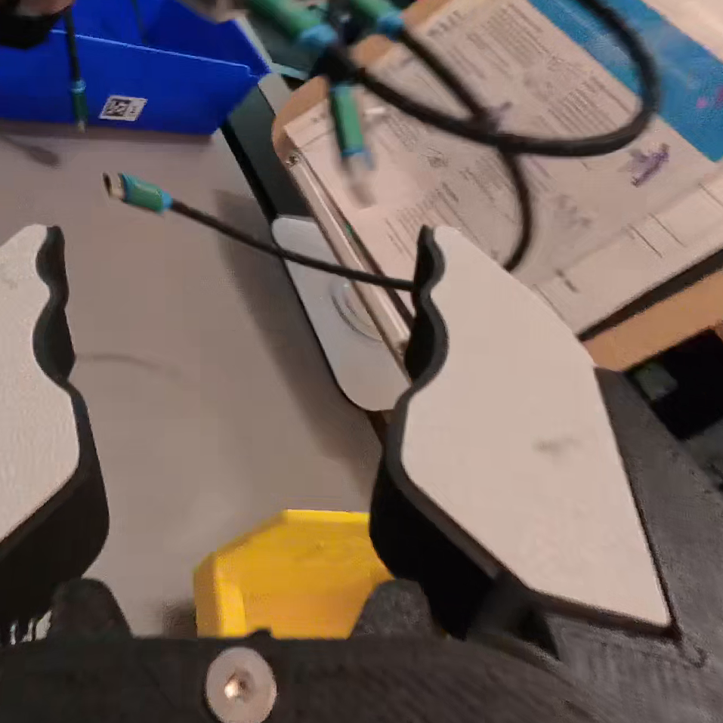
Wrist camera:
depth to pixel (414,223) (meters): 0.483
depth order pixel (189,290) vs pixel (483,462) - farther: pixel (189,290)
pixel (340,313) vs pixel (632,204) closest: pixel (632,204)
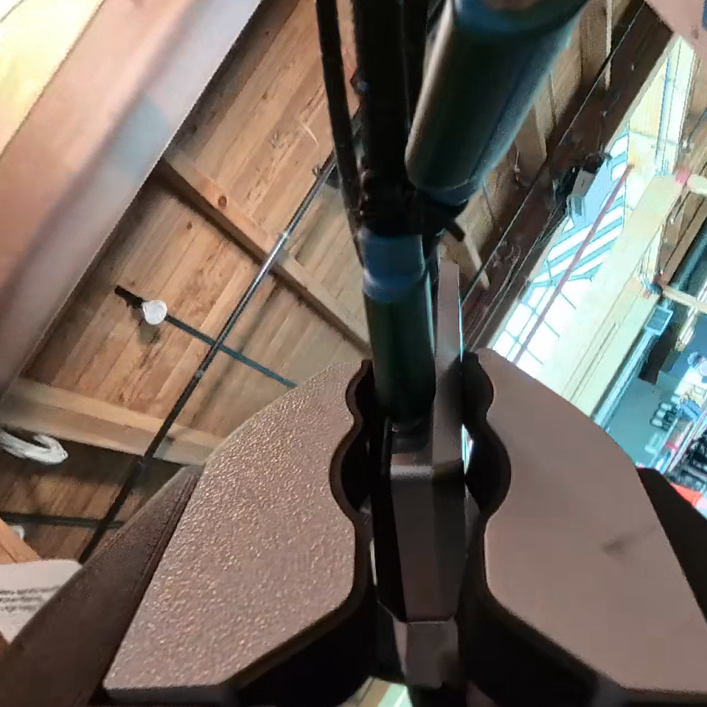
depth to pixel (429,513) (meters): 0.106
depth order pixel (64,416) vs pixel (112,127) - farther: pixel (64,416)
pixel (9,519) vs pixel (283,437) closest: pixel (283,437)
